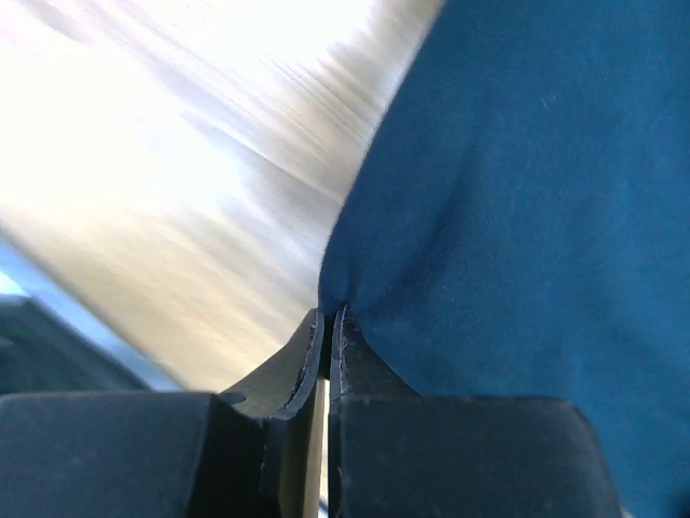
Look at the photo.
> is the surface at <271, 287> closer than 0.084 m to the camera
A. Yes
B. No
B
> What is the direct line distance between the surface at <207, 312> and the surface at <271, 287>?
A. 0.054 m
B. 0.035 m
B
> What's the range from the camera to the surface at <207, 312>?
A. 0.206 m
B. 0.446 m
A
